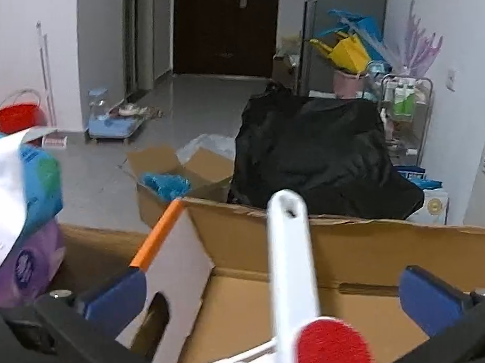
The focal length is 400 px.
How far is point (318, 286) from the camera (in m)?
0.320
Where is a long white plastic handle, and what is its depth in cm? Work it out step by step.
Location: (292, 276)
Endpoints: (270, 285), (316, 282)
Size in pixels = sqrt((316 - 270)^2 + (285 - 282)^2) = 46 px
Real size ≈ 2.8 cm
Distance = focal length * real size / size in pixels = 400 * 2.8 / 46 = 24.3 cm
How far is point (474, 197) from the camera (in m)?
1.266
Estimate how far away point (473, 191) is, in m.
1.277
